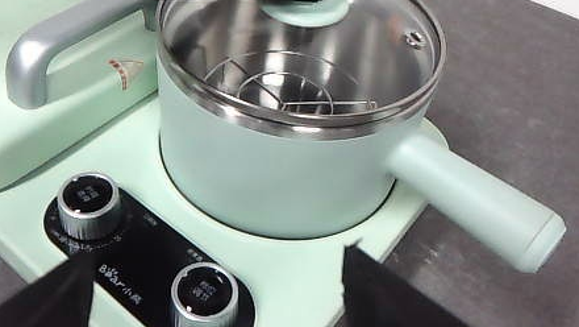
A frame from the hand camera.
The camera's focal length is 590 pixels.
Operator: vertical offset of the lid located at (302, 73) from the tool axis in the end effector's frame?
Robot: 0.032m down
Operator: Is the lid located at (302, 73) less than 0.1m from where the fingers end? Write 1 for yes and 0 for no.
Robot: 0
